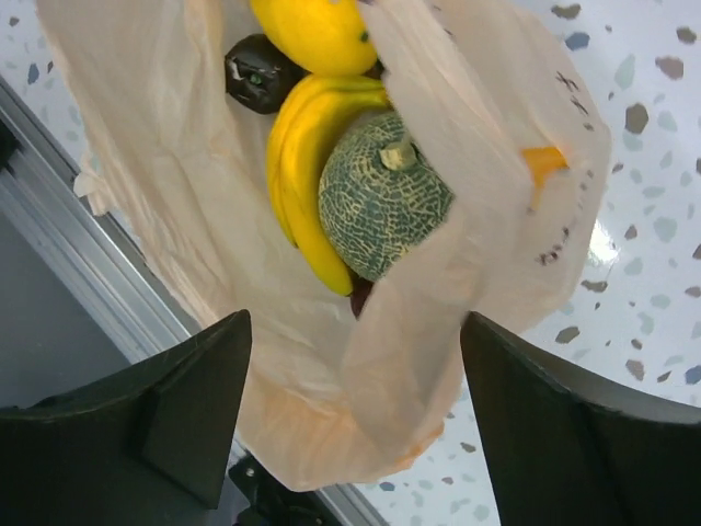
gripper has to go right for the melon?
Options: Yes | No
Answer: Yes
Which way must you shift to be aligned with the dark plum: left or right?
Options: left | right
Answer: left
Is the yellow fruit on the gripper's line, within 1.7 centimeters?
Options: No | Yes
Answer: No
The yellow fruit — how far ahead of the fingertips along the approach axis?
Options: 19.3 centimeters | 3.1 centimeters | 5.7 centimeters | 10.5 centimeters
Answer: 19.3 centimeters
